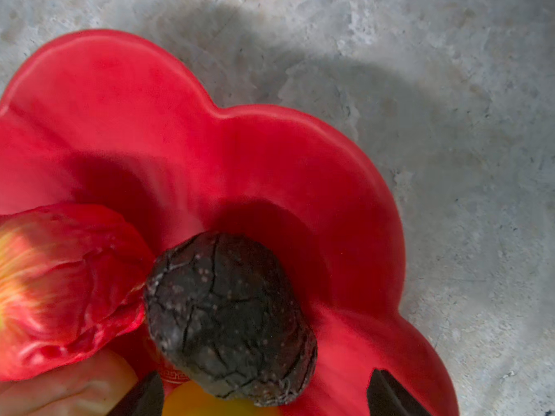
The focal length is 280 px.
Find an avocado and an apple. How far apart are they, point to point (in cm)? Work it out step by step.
Avocado: pixel (226, 318), depth ~ 9.7 cm
Apple: pixel (38, 284), depth ~ 9.1 cm
Difference across the image ~ 6.2 cm
Depth difference = 9.7 - 9.1 = 0.6 cm
Straight-line distance = sqrt(difference across the image**2 + depth difference**2) = sqrt(6.2**2 + 0.6**2) = 6.2 cm
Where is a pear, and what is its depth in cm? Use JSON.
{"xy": [21, 415], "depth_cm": 10.4}
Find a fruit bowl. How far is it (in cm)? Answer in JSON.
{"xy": [115, 92], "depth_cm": 10.4}
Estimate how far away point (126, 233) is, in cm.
12.2
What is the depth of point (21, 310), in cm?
9.0
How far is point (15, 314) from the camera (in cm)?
9.1
